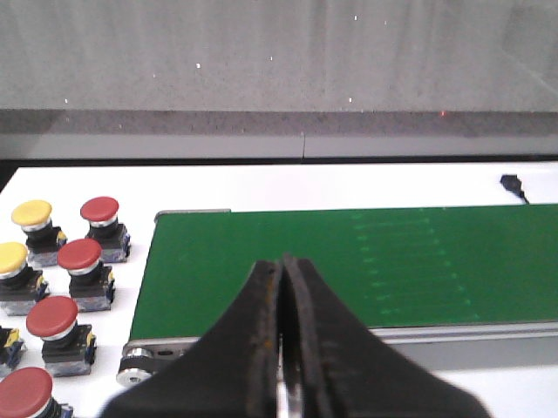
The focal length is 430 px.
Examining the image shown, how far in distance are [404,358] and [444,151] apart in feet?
2.081

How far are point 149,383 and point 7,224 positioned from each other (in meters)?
0.566

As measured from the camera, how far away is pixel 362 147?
2.103ft

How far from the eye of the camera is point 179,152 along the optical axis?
0.631m

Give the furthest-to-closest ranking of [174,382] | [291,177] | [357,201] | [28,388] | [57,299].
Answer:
[291,177]
[357,201]
[57,299]
[28,388]
[174,382]

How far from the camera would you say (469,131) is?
628 millimetres

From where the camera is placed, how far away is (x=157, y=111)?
58.0 cm

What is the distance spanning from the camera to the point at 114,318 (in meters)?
0.432

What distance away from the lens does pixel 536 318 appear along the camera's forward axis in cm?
36.1

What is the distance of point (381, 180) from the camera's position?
0.623 metres

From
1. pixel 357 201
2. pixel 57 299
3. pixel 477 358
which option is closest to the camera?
pixel 57 299

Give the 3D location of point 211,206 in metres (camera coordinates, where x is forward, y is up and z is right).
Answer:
(0.566, -0.023, -0.091)

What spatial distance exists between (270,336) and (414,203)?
0.539 m

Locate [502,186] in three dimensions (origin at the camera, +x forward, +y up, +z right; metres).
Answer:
(0.619, 0.004, 0.320)

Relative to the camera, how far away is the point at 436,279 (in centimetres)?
39.1

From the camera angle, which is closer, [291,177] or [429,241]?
[429,241]

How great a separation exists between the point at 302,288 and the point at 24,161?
65.3cm

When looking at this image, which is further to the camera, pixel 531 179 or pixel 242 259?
pixel 531 179

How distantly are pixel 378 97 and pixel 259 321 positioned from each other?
0.560 metres

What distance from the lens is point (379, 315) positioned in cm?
36.0

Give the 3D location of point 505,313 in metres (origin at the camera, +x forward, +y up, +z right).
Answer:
(0.364, -0.105, 0.190)

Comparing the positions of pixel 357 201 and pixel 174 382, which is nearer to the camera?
pixel 174 382

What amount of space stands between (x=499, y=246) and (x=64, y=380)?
0.426m
